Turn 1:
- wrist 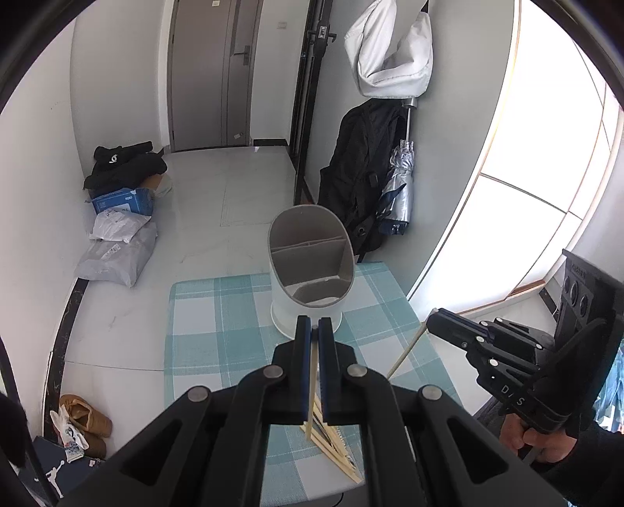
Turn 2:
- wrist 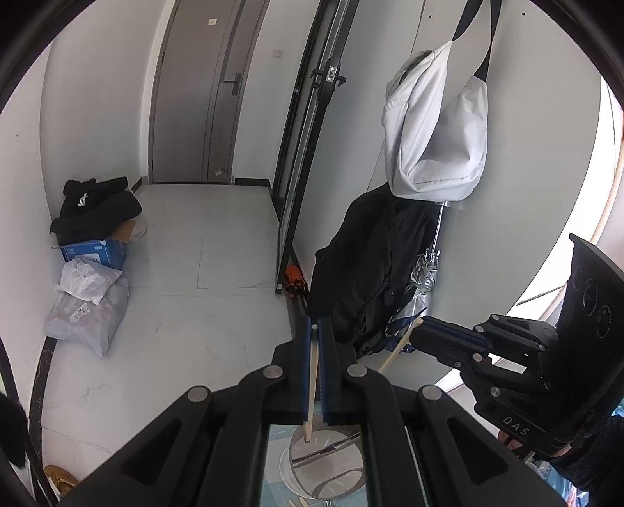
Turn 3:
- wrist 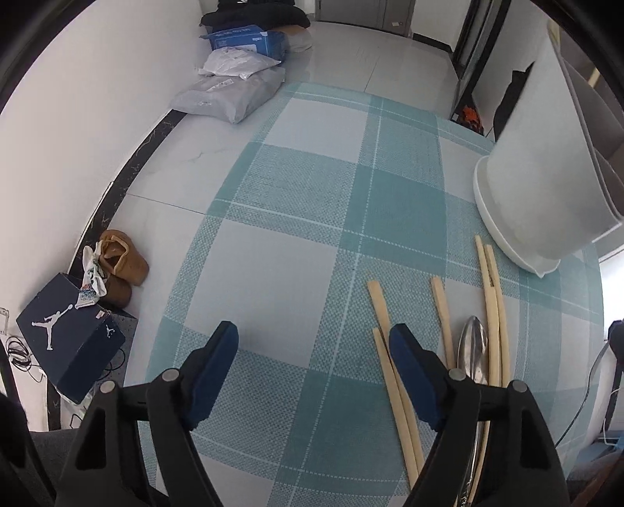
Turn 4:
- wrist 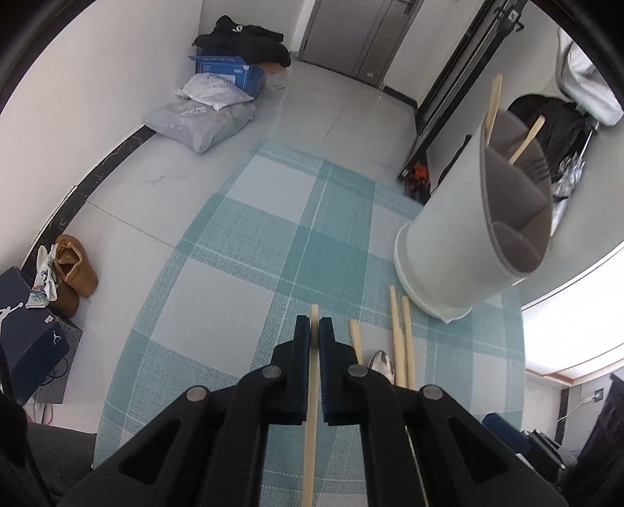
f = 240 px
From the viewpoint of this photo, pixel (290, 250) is 20.4 cm away.
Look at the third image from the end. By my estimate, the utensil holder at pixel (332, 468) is 22.2 cm from the camera.
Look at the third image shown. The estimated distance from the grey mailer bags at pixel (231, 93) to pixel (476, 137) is 81.7 cm.
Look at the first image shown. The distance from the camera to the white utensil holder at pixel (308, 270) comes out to 32.8 cm.
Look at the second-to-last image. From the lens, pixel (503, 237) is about 12.9 cm away.
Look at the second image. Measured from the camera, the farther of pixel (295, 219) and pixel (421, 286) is pixel (295, 219).
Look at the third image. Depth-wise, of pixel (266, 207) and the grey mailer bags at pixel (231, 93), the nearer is pixel (266, 207).
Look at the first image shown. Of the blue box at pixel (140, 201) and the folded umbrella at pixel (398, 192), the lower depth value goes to the folded umbrella.
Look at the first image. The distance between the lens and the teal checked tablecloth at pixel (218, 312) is 38.1 cm.
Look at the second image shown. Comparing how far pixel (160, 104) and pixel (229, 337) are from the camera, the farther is pixel (160, 104).
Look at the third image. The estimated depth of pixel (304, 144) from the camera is 16.9 cm.
